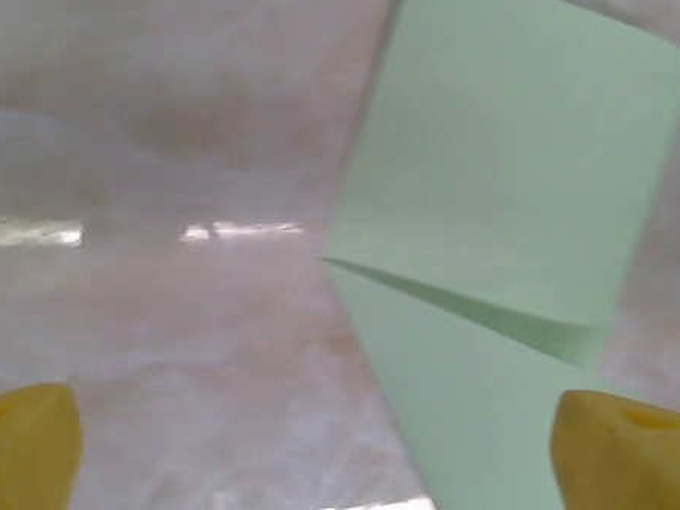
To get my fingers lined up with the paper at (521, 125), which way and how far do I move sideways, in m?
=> 0.07 metres to the right, more or less.
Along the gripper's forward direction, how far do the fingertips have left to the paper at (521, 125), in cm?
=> Estimated 11 centimetres.
